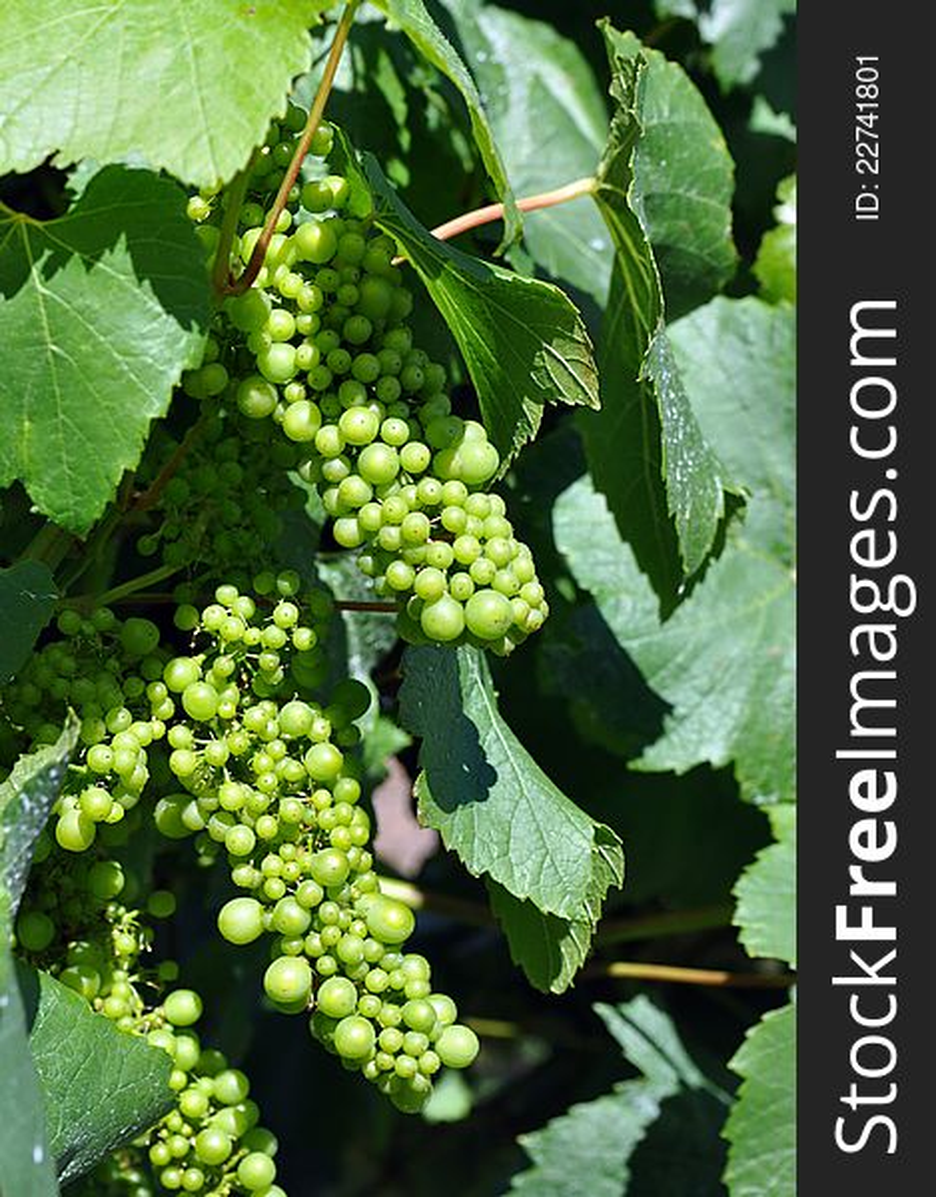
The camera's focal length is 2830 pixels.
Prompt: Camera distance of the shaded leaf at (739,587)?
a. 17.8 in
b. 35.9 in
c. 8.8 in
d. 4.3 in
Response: b

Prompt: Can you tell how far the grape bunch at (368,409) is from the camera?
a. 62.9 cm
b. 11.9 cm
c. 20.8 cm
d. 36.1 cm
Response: a

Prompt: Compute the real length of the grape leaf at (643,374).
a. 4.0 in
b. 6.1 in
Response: b

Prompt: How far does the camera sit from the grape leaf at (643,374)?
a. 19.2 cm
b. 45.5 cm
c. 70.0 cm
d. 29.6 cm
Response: c

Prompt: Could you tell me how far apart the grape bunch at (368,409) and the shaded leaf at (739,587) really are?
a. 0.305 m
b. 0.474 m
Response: a

